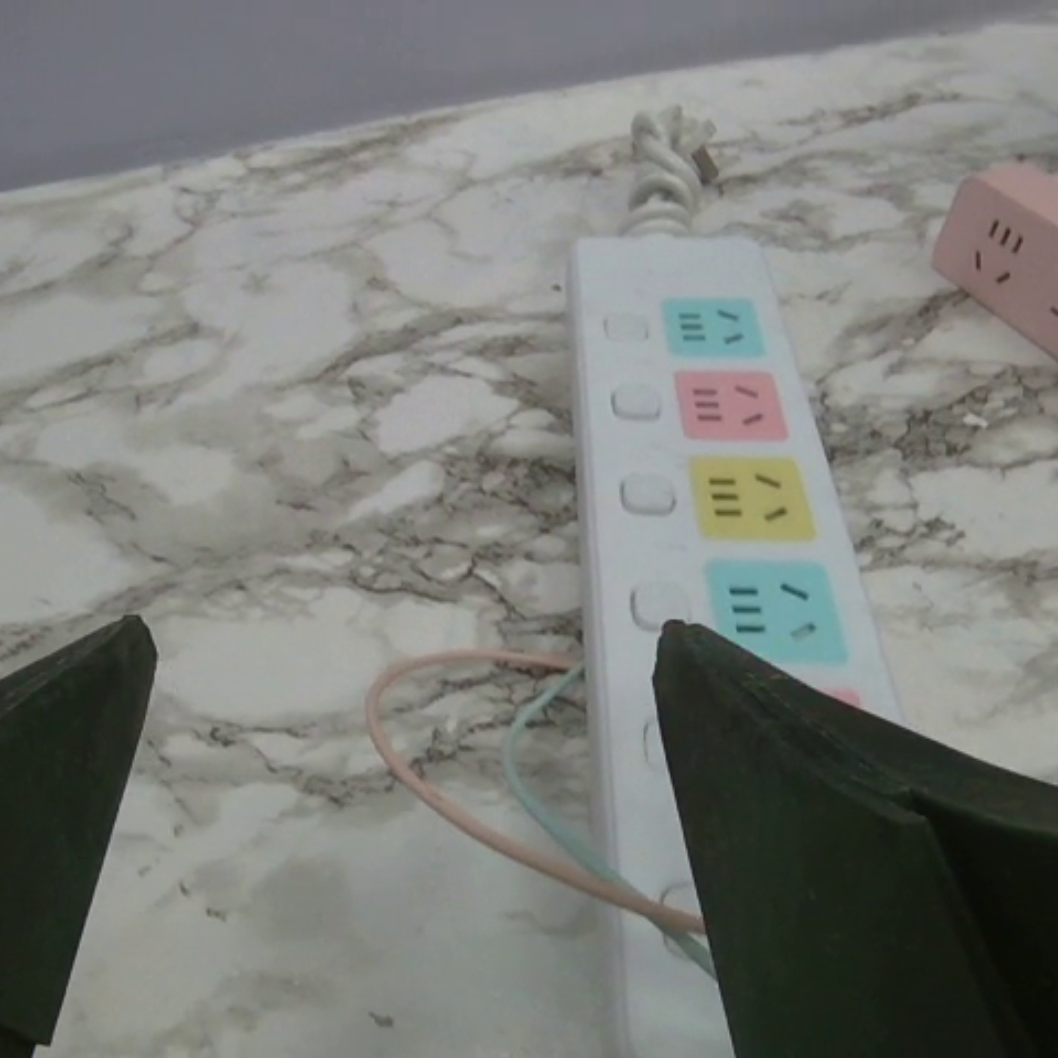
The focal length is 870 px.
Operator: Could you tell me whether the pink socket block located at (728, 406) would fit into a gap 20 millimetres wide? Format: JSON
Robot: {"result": false}
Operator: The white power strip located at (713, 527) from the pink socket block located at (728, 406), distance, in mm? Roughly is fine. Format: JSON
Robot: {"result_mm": 54}
